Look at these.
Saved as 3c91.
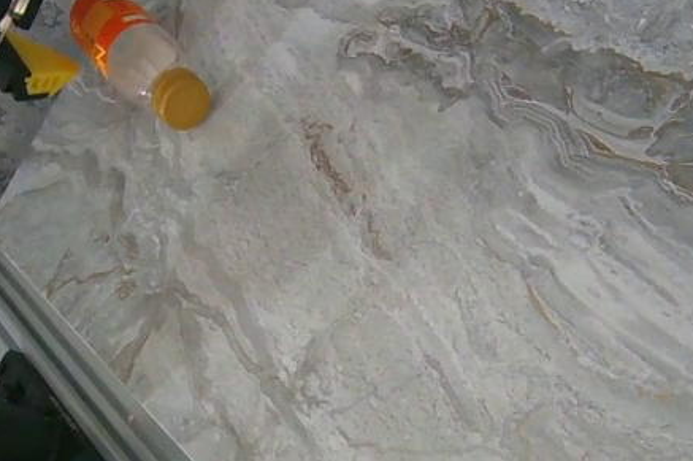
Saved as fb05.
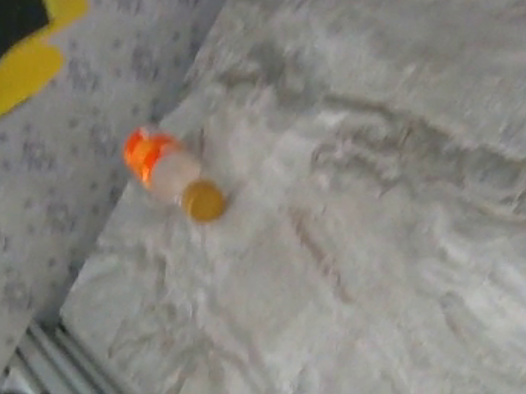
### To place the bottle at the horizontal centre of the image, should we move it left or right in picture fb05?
Right

